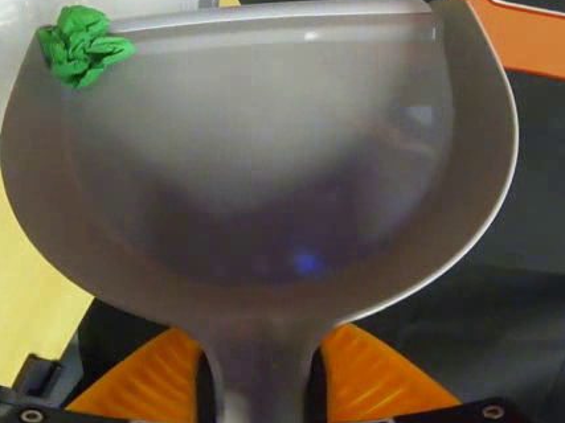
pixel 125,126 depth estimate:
156mm.
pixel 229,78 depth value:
159mm.
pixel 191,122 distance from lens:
157mm.
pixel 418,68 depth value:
159mm.
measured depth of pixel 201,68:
159mm.
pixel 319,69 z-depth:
159mm.
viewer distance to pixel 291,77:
159mm.
